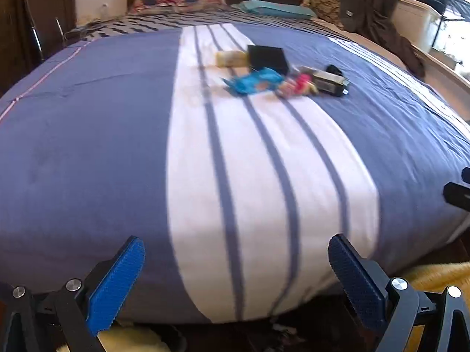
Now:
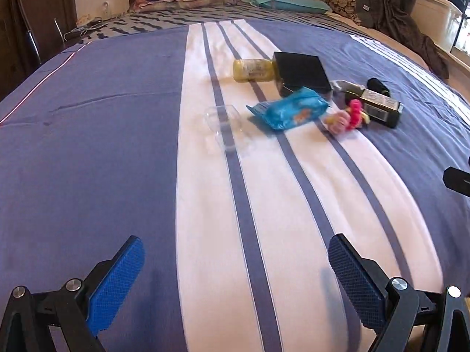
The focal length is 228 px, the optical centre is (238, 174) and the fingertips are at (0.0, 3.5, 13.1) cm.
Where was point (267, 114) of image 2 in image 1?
[236, 84]
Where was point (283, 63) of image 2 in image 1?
[253, 53]
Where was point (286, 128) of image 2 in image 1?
[249, 93]
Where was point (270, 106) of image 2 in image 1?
[238, 79]
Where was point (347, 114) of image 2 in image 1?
[295, 82]
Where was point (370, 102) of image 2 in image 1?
[319, 77]
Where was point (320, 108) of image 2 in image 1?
[277, 81]
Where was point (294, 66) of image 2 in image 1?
[261, 55]
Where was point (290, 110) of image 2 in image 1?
[252, 81]
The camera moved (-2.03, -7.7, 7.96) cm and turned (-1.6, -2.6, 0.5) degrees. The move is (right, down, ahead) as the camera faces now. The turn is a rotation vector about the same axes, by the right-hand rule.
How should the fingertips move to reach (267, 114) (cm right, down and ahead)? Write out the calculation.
Same point in image 1: (236, 84)
Lens distortion: too large to triangulate
Estimated depth ≈ 22.0 cm
Right of the camera ≈ 2.9 cm
Down from the camera ≈ -5.9 cm
From the fingertips = (right, down, depth) - fingertips = (2.9, -5.9, 22.0) - (0.0, 3.5, 13.1) = (2.9, -9.4, 8.9) cm
Between the fingers? no
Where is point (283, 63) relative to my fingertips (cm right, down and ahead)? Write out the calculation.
Same point in image 1: (253, 53)
Lens distortion: too large to triangulate
Estimated depth ≈ 27.9 cm
Right of the camera ≈ 6.1 cm
Down from the camera ≈ -15.0 cm
From the fingertips = (right, down, depth) - fingertips = (6.1, -15.0, 27.9) - (0.0, 3.5, 13.1) = (6.1, -18.5, 14.8) cm
Between the fingers? no
